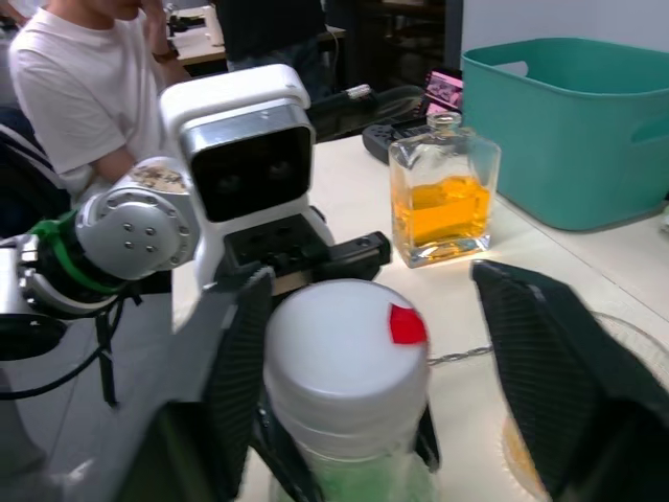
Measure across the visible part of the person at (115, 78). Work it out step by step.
Real size ≈ 34.0 cm
Opposite edges: (23, 112), (175, 57)
Size in the image = √((175 − 23)² + (112 − 57)²) = 162 px
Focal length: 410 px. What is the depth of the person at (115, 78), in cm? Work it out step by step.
Distance = focal length × real size ÷ size in the image = 410 × 34.0 ÷ 162 = 86.0 cm
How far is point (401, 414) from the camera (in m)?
0.091
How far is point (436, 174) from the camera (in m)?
0.365
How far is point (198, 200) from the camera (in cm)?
13.3
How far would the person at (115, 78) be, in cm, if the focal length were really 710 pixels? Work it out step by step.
Distance = focal length × real size ÷ size in the image = 710 × 34.0 ÷ 162 = 149.0 cm
